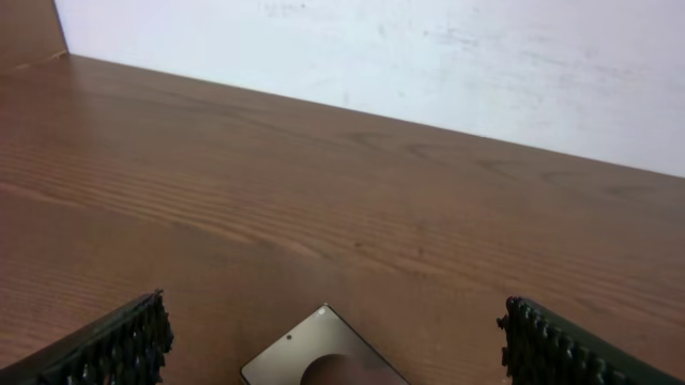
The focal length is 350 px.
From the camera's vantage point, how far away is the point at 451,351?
0.26 metres

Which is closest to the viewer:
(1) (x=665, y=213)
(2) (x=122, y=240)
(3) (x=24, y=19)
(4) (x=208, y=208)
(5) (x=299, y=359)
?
(5) (x=299, y=359)

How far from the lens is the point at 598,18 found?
0.49 metres

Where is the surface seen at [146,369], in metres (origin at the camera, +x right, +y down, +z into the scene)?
(-0.049, 0.043, 0.084)

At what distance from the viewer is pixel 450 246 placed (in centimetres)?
35.7

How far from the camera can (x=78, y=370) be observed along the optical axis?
0.209 ft

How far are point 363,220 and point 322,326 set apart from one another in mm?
142

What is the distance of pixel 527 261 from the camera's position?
0.36 meters

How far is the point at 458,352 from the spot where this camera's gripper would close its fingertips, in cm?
20.6

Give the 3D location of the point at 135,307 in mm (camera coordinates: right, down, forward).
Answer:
(-50, 27, 81)

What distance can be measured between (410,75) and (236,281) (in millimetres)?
437

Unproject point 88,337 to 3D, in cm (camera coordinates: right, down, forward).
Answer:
(-5.0, 2.8, 6.8)

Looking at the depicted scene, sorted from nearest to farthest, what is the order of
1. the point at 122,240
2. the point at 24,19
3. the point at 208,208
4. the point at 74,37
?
the point at 122,240 < the point at 208,208 < the point at 24,19 < the point at 74,37

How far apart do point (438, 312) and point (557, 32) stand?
467mm

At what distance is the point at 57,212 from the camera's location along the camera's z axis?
30.7 cm

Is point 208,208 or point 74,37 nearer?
point 208,208

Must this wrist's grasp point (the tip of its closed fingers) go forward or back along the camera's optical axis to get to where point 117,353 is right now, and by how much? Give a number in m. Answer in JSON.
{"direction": "back", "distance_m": 0.021}

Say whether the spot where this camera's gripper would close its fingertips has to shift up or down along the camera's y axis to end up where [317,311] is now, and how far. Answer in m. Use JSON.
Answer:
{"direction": "down", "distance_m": 0.054}

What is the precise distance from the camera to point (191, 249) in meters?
0.30

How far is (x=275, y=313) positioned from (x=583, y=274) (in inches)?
12.33

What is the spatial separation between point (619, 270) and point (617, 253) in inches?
1.22

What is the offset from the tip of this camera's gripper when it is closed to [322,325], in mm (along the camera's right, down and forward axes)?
(-15, 61, 153)

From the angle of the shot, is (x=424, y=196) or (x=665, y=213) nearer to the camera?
(x=424, y=196)

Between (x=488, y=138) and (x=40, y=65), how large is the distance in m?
0.74

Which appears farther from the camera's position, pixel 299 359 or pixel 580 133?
pixel 580 133

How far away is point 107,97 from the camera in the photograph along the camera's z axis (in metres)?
0.50

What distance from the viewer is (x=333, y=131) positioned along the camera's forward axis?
52.7 cm
